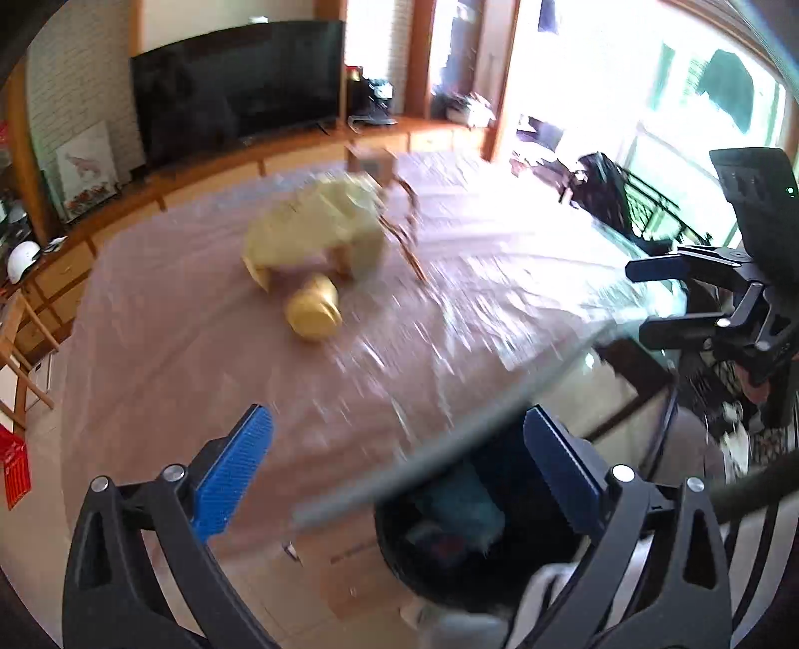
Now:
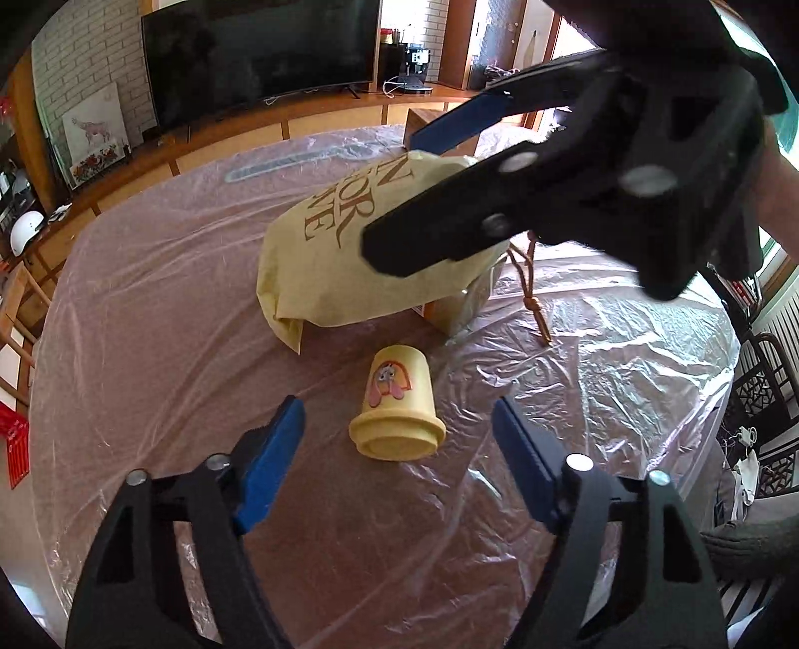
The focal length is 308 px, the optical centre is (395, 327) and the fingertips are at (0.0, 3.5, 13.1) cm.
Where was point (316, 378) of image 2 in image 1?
[277, 307]
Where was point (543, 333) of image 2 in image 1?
[420, 276]
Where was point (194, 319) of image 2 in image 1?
[201, 286]
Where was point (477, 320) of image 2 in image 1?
[377, 273]
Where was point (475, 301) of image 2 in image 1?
[365, 257]
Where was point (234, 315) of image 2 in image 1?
[228, 281]
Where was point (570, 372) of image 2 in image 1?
[441, 299]
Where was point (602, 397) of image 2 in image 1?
[469, 314]
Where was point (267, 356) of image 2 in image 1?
[248, 298]
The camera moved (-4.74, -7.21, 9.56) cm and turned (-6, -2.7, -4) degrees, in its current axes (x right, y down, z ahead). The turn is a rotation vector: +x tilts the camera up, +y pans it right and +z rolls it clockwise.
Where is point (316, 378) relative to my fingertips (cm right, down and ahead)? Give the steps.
Match in image 1: (277, 307)
Lens distortion: small
Without the rotation = (277, 307) rotated by (6, 2.7, 4) degrees = (295, 267)
Disparity in y = 267 - 378 = -111 px
Pixels from centre = 267 - 327 = -60 px
Depth = (focal length × move down - pixels from centre × move ahead) / disparity = (308 × (-7.21) - (-60) × 9.56) / (-111) = (-2220.68 - (-573.6)) / (-111) = -1647.08 / (-111) = 14.8 cm
Right of the camera ≈ -4.0 cm
Down from the camera ≈ 2.6 cm
Offset = (right, down, depth) - fingertips = (-4.0, 2.6, 14.8) - (0.0, 3.5, 13.1) = (-4.0, -0.9, 1.7) cm
Between the fingers? no
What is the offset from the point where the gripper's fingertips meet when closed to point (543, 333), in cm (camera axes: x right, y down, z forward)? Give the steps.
Match in image 1: (420, 276)
Lens distortion: too large to triangulate
Estimated depth ≈ 16.6 cm
Right of the camera ≈ 8.7 cm
Down from the camera ≈ 0.4 cm
Offset = (right, down, depth) - fingertips = (8.7, 0.4, 16.6) - (0.0, 3.5, 13.1) = (8.7, -3.1, 3.5) cm
Between the fingers? no
